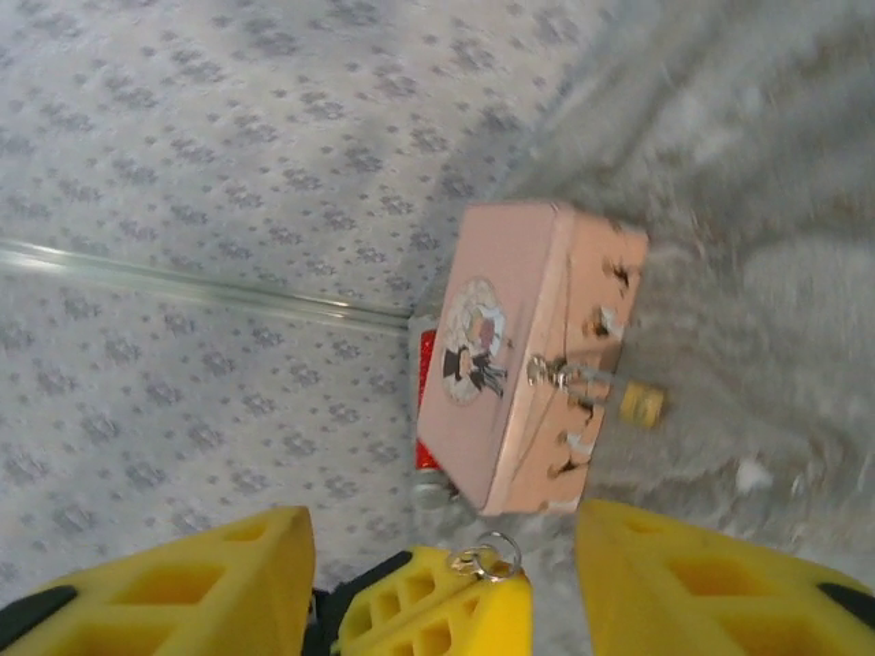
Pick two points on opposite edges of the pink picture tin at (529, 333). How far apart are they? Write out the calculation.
Real size: about 23.7 cm
Edges: (485, 515), (562, 204)
Size in pixels = sqrt((562 - 485)^2 + (515 - 204)^2) = 320 px
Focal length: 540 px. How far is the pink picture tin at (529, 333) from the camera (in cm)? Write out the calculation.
Depth = focal length * real size / size in pixels = 540 * 23.7 / 320 = 40.0 cm
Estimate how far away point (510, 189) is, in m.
0.64
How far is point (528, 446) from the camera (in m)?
0.40
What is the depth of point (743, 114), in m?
0.35
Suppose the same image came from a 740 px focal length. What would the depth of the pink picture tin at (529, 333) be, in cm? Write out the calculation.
Depth = focal length * real size / size in pixels = 740 * 23.7 / 320 = 54.8 cm
